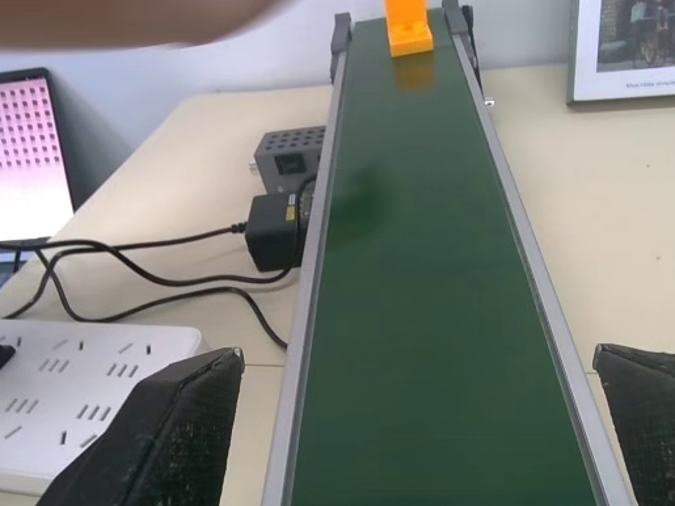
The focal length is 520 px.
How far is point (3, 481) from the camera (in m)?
0.24
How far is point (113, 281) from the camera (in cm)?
37.3
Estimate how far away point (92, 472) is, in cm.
6.2
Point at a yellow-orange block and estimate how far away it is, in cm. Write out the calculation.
Location: (409, 33)
Edge pixels: (389, 29), (428, 24)
Size in the image = √((428 - 389)² + (29 - 24)²) = 39 px
Actual size ≈ 3.2 cm
Depth = focal length · actual size / size in the image = 520 · 3.2 / 39 = 42.7 cm
